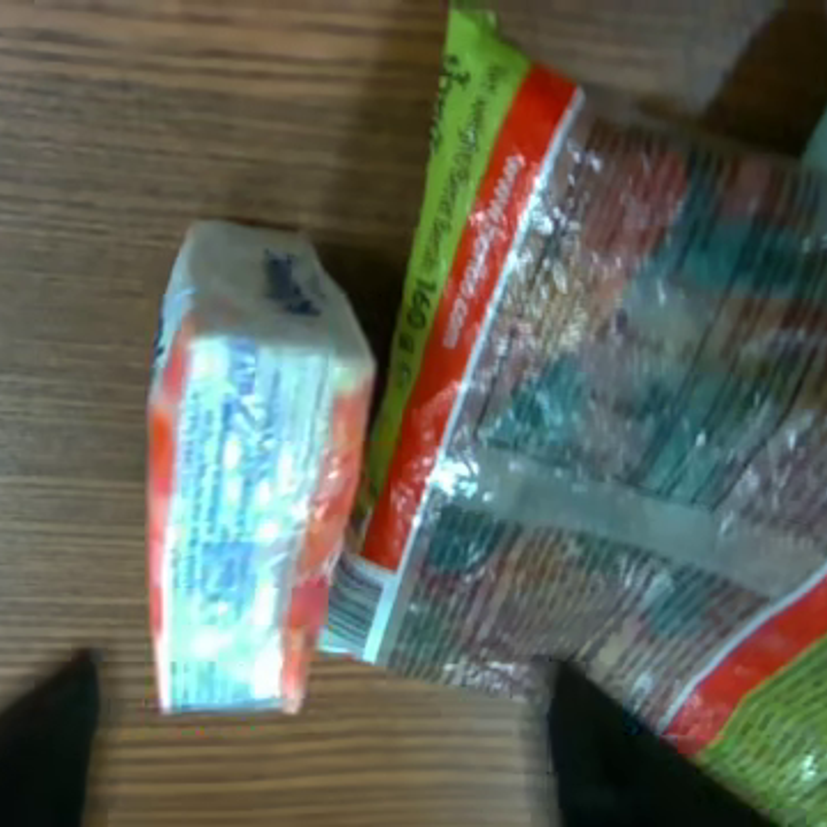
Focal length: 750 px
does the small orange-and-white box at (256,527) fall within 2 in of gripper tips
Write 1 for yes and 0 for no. 1
